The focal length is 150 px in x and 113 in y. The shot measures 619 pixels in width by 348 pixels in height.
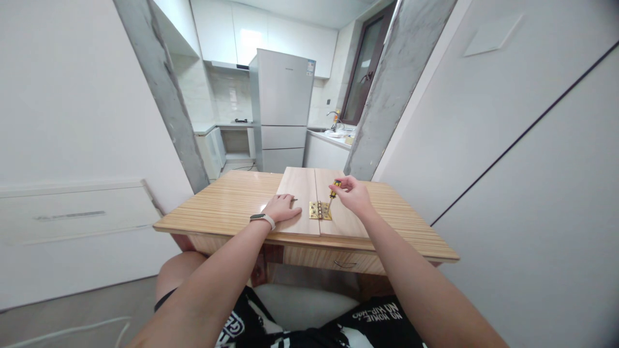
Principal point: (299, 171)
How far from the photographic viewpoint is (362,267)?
0.48 metres

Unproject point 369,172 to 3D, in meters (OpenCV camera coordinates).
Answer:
(0.434, 0.008, 0.933)

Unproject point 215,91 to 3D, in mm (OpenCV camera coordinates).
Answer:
(-1318, -1681, 2372)

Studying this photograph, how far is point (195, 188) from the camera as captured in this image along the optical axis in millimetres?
642

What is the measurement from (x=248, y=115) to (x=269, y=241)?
2.75 m

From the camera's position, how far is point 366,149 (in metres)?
0.91

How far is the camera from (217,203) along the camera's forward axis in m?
0.56

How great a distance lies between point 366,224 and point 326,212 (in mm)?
192

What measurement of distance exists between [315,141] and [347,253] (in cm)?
148.7

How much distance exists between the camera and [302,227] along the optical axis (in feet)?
1.50

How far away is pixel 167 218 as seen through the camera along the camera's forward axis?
0.48 m

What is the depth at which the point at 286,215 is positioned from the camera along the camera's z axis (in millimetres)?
456

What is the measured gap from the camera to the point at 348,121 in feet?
7.36

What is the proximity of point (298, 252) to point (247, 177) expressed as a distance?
506 millimetres

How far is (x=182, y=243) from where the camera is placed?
0.53 meters

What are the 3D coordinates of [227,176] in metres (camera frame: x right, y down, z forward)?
(-0.376, 0.029, 0.786)

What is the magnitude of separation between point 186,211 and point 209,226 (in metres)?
0.13
